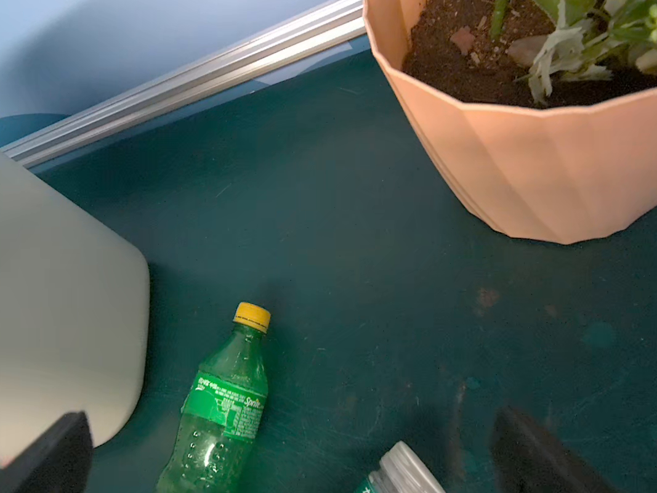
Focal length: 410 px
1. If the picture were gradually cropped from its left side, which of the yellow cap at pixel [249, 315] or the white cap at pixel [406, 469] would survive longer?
the white cap
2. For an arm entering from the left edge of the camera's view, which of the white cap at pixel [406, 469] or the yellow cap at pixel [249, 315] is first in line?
the yellow cap
